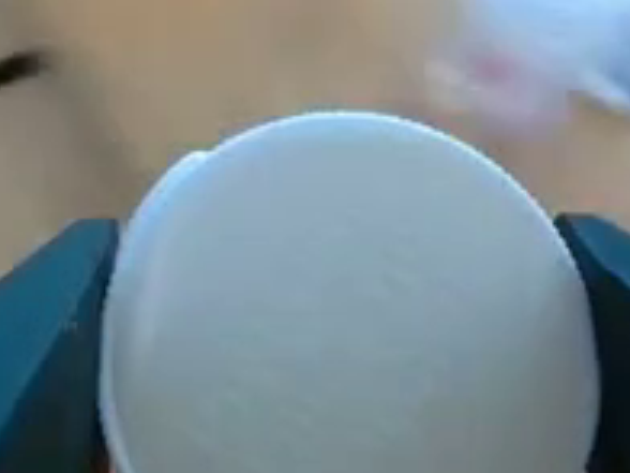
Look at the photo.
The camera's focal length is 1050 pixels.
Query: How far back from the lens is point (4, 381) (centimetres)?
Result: About 7.1cm.
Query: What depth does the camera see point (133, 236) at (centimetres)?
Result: About 9.2cm.
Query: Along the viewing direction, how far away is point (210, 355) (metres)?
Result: About 0.090m.
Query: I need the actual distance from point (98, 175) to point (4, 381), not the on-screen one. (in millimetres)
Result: About 344mm.
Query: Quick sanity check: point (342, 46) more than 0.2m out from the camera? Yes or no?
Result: Yes.
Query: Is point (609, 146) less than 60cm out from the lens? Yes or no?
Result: Yes.
